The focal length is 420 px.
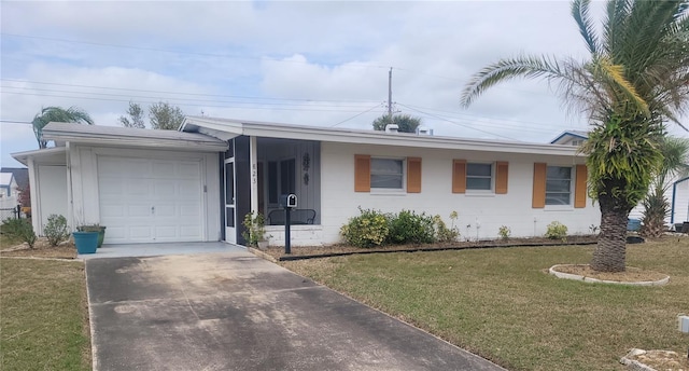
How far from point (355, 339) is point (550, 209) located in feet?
35.0

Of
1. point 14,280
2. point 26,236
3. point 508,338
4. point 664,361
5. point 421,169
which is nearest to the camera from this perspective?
point 664,361

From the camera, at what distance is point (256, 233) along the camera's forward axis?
9188 millimetres

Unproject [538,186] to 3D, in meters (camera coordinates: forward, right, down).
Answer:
(12.59, 5.83, 0.02)

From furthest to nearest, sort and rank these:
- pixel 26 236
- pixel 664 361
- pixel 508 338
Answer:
pixel 26 236, pixel 508 338, pixel 664 361

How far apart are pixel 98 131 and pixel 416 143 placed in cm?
742

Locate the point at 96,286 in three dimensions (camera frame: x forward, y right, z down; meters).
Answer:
(6.01, -3.55, 1.44)

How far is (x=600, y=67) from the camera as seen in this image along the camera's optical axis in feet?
21.2

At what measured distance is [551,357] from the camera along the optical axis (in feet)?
12.1

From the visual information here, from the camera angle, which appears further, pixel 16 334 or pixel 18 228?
pixel 18 228

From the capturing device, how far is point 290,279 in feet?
22.2

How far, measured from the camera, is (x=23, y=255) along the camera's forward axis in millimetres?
8391

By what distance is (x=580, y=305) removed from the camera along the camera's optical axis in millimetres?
5391

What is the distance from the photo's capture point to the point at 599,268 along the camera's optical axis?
24.2 ft

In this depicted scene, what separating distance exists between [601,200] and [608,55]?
2.52m

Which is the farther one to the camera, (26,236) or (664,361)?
(26,236)

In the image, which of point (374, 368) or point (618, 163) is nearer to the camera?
point (374, 368)

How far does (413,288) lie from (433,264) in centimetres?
217

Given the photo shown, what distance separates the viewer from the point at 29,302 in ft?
16.8

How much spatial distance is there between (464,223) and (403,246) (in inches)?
96.1

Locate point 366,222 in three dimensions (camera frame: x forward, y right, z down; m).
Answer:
(9.79, 0.52, 0.87)

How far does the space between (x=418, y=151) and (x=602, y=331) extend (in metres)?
7.02

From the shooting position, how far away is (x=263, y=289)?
20.0ft
